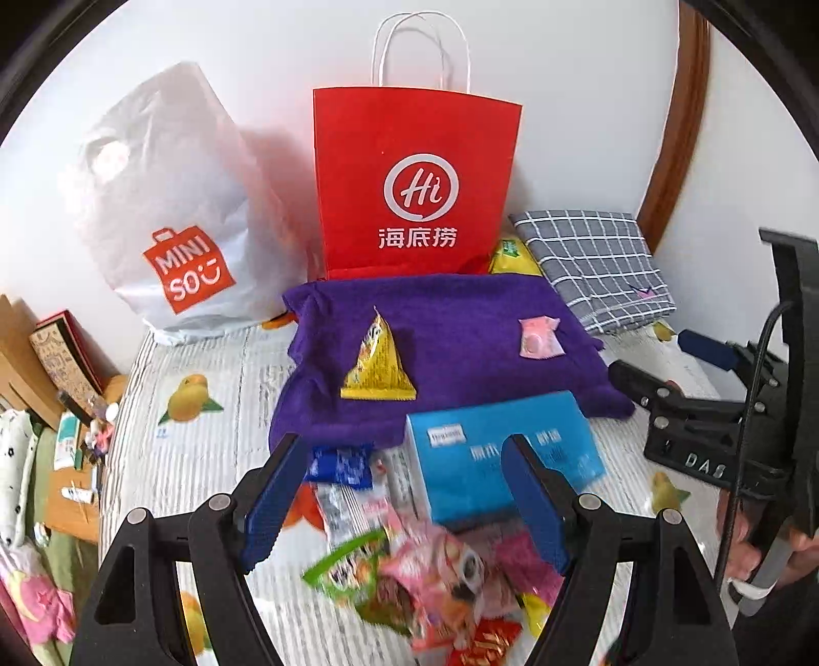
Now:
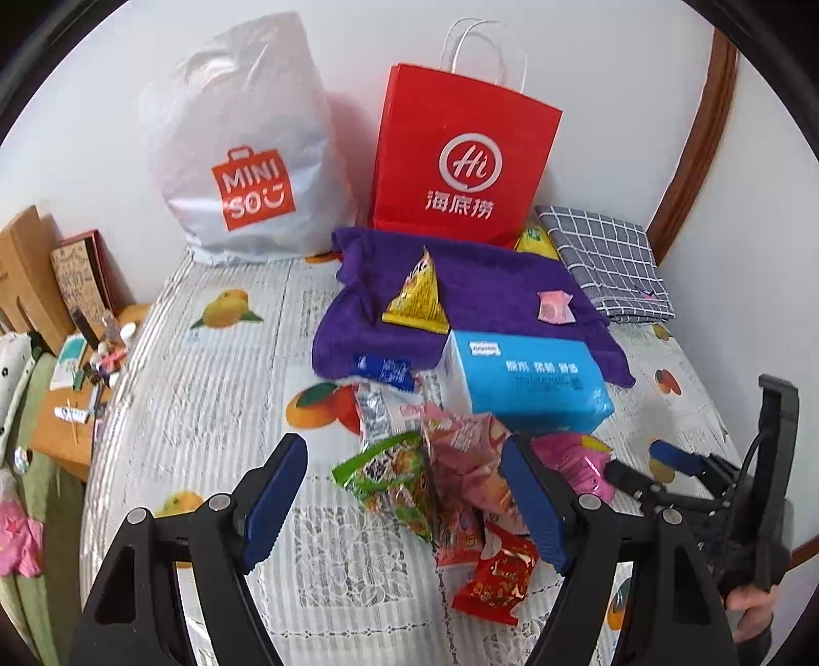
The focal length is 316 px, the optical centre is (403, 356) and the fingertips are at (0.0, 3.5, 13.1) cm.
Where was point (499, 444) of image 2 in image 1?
[456, 563]
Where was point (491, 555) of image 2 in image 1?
[462, 646]
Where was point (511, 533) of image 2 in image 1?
[485, 617]
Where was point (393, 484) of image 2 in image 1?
[357, 593]
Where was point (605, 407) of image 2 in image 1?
[594, 473]
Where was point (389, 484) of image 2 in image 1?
[353, 592]
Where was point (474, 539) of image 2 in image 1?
[444, 631]
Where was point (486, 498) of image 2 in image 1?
[440, 615]
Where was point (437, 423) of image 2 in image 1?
[394, 533]
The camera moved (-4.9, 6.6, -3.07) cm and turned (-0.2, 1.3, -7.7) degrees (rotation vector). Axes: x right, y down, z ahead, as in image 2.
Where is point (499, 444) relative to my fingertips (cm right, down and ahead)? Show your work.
Match in image 1: (456, 563)
Lens distortion: too large to triangulate
Estimated depth ≈ 18.0 cm
Right of the camera ≈ 5.9 cm
Down from the camera ≈ 5.4 cm
From the fingertips = (right, down, depth) − fingertips = (5.9, 5.4, 18.0) − (0.0, 3.5, 13.1) = (5.9, 1.9, 4.9) cm
Between the fingers? no
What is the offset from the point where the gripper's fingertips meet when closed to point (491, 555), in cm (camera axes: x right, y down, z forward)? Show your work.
Match in image 1: (462, 646)
Lens distortion: too large to triangulate
Estimated depth ≈ 17.2 cm
Right of the camera ≈ 5.8 cm
Down from the camera ≈ 13.1 cm
From the fingertips = (right, down, depth) − fingertips = (5.8, 13.1, 17.2) − (0.0, 3.5, 13.1) = (5.8, 9.6, 4.1) cm
Between the fingers? no
